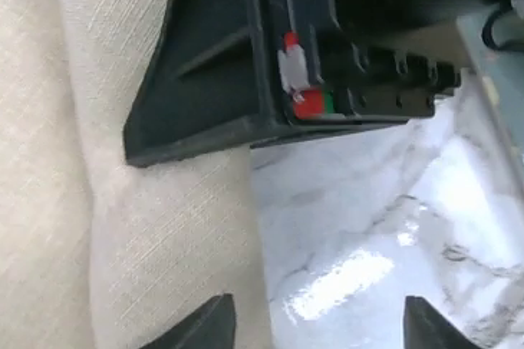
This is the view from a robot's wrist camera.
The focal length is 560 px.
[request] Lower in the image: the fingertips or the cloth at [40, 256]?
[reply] In the image, the fingertips appear lower than the cloth at [40, 256].
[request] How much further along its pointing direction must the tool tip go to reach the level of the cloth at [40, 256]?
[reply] Close to 4.9 cm.
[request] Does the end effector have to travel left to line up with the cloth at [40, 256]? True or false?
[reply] True.
